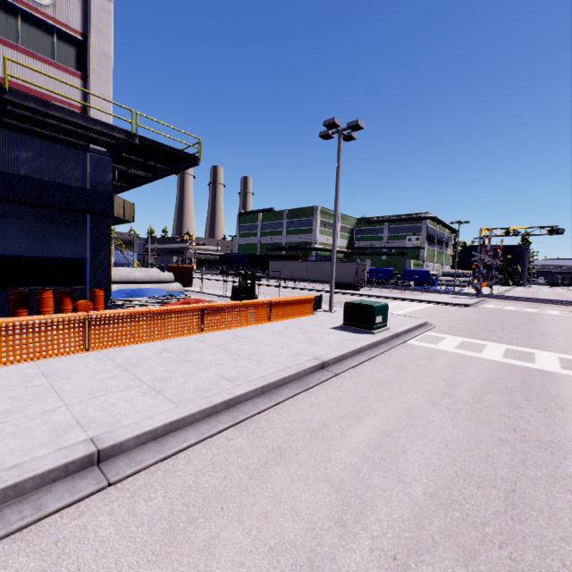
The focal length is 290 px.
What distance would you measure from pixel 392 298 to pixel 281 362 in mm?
23176

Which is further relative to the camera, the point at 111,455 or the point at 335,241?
the point at 335,241

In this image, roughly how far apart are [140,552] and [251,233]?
69.1 meters

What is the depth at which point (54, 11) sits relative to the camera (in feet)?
40.5

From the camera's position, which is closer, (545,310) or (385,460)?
(385,460)

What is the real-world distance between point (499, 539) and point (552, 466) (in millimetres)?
1977

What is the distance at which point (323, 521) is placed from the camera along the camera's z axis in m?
2.98

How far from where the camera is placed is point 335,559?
8.51 ft

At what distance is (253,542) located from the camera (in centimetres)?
273

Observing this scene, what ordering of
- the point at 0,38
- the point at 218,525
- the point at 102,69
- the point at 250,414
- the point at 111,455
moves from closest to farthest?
the point at 218,525 → the point at 111,455 → the point at 250,414 → the point at 0,38 → the point at 102,69

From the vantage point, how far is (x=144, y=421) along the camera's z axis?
13.7 ft

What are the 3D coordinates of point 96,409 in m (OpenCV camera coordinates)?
(-2.98, 1.94, 4.49)

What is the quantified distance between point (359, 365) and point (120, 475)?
238 inches

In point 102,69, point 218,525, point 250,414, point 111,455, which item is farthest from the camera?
point 102,69

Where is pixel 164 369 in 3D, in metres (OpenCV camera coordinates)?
(-2.67, 1.84, 6.30)

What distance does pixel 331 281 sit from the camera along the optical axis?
1600 centimetres

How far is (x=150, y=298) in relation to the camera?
57.4 feet

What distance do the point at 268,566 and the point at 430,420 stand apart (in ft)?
12.5

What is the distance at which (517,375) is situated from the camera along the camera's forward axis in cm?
771

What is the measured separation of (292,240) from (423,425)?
5752cm

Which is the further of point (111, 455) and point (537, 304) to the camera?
point (537, 304)

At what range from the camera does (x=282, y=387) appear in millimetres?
6109

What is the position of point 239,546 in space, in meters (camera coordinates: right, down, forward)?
(-0.44, 2.44, 2.68)
